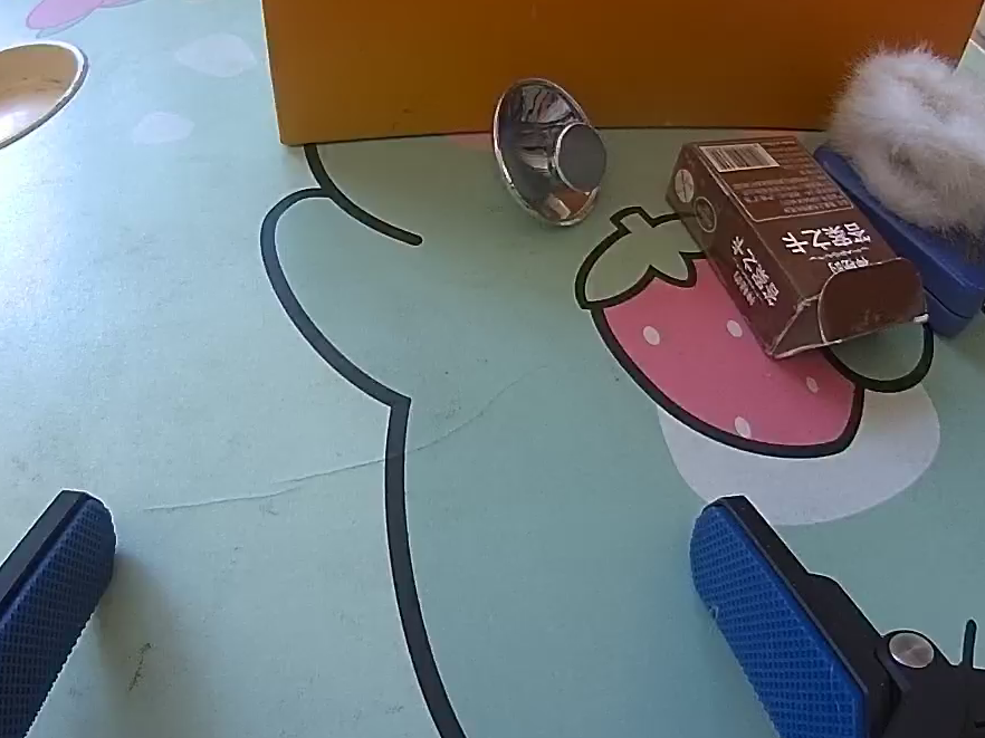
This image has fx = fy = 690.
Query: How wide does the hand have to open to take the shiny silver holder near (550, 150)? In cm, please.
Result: 3.3 centimetres
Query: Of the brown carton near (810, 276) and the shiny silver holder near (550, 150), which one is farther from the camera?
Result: the shiny silver holder
